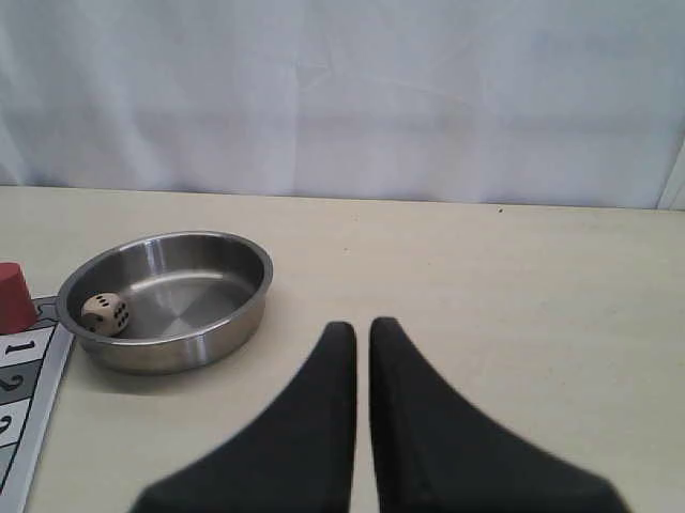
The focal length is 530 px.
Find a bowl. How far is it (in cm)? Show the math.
Pixel: (160, 353)
Edges: (60, 319), (267, 289)
Size in the image = sqrt((267 - 60)^2 + (319 - 289)^2) = 209 px
True size ≈ 16.1 cm
Depth = focal length * true size / size in the image = 530 * 16.1 / 209 = 40.8 cm
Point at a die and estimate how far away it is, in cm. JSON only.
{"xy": [106, 313], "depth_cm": 44.8}
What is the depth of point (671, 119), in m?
0.616
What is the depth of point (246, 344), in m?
0.451
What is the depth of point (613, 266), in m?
0.552
